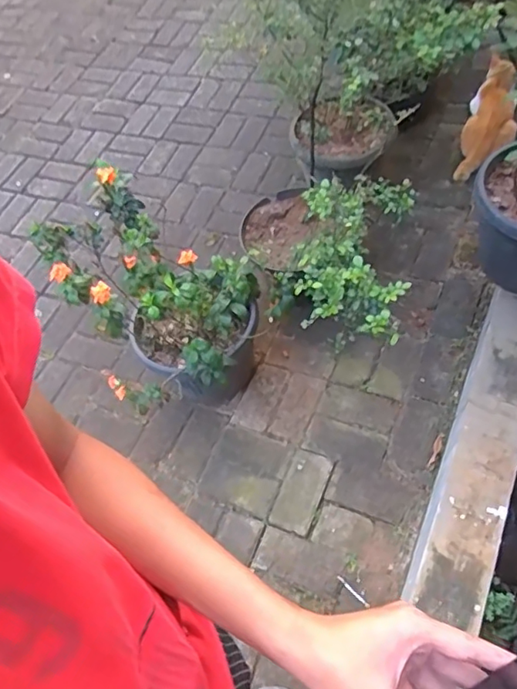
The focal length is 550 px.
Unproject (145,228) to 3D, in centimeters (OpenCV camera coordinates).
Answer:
(-20.8, -21.3, 102.0)

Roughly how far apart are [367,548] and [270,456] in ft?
1.098

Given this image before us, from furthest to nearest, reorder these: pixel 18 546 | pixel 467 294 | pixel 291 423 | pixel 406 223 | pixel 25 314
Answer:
pixel 406 223, pixel 467 294, pixel 291 423, pixel 25 314, pixel 18 546

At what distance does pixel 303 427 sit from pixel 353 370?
22.4cm

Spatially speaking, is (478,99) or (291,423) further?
(478,99)

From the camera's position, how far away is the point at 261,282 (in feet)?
4.828

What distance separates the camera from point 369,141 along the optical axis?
169.0 cm

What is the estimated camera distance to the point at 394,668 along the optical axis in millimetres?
331

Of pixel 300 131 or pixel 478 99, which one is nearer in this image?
pixel 300 131

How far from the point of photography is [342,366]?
1.558 meters

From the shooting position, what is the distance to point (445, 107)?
2097 mm

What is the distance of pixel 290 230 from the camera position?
1619 mm

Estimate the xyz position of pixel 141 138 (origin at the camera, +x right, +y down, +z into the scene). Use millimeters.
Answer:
(-489, -864, 2335)

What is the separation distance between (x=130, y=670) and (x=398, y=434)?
47.21 inches

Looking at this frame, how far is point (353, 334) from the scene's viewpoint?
1272 mm

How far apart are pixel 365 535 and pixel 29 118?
7.464 feet

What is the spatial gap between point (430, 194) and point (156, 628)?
1.781m

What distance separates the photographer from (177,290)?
1.038 meters

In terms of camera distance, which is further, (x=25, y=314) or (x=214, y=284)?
(x=214, y=284)

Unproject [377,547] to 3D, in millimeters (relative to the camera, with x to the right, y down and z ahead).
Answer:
(280, 477, 1266)

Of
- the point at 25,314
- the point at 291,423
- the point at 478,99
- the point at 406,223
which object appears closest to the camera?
the point at 25,314

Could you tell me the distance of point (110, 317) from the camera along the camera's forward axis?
994 mm

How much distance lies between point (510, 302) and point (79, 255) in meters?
1.047
